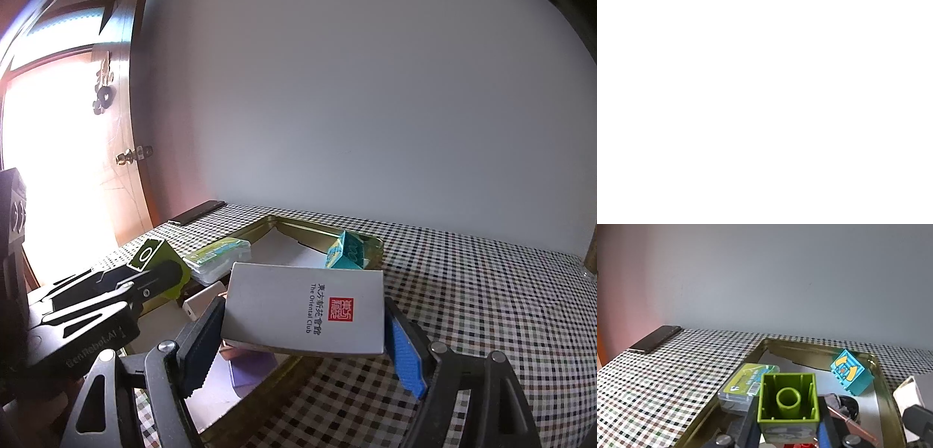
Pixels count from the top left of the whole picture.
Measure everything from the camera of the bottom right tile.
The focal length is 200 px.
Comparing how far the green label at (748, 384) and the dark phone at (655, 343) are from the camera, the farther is the dark phone.
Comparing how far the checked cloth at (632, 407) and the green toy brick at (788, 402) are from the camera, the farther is the checked cloth.
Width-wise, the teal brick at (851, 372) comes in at 4.3 cm.
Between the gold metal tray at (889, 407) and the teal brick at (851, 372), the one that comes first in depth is the gold metal tray.
